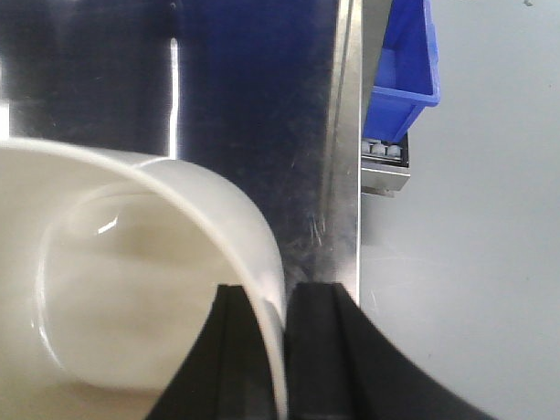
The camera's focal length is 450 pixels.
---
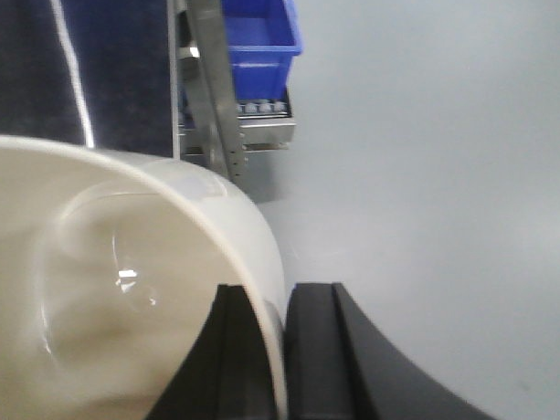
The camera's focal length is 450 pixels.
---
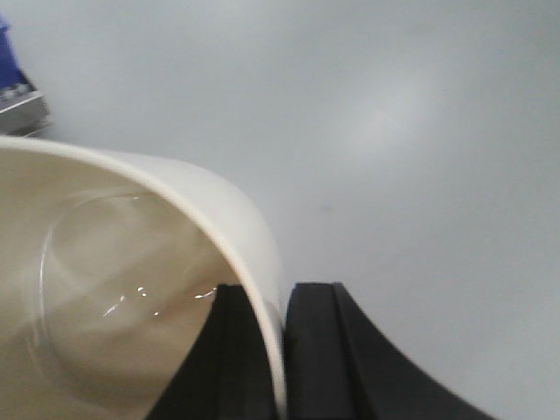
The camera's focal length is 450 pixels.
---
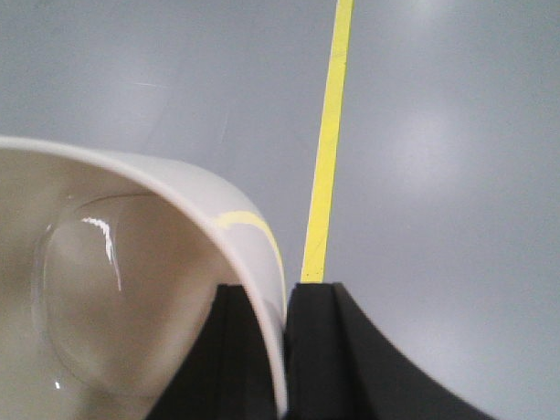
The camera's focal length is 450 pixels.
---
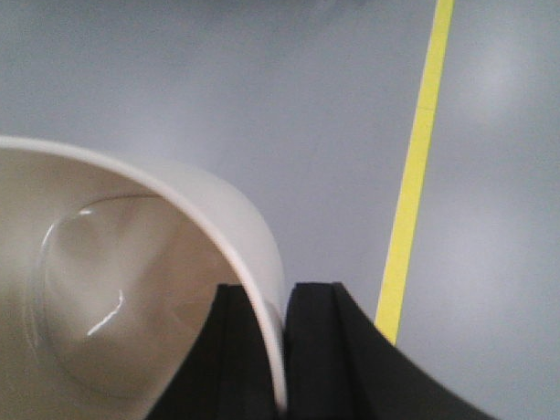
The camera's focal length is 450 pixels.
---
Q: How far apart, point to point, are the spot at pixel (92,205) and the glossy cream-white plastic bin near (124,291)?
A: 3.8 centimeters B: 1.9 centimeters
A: A
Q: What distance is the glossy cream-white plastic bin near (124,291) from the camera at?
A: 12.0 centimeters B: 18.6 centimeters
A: B
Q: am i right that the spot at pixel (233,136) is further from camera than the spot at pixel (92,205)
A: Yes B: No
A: A
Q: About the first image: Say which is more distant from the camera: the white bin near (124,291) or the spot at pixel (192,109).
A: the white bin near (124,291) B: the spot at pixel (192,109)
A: B
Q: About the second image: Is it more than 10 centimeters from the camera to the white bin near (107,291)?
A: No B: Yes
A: B
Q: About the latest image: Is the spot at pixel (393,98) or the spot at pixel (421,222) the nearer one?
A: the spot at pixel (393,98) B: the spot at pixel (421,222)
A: B
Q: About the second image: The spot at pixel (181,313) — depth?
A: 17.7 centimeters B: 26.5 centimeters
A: A
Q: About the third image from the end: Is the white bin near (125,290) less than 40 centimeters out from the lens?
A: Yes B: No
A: A
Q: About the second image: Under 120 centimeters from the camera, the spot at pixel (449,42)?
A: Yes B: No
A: B
